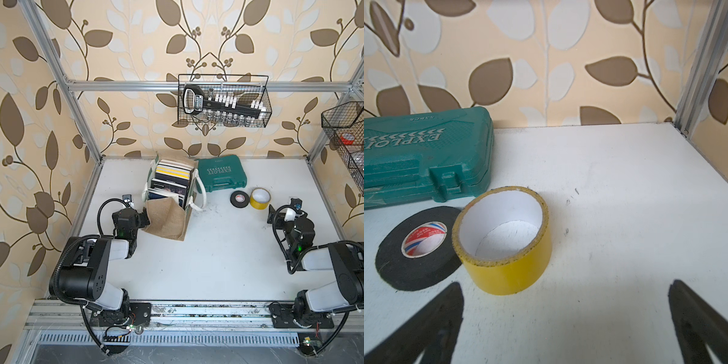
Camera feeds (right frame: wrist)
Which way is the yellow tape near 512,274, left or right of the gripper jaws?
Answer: left
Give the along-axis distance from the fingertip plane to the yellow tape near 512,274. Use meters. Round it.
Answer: 0.06 meters
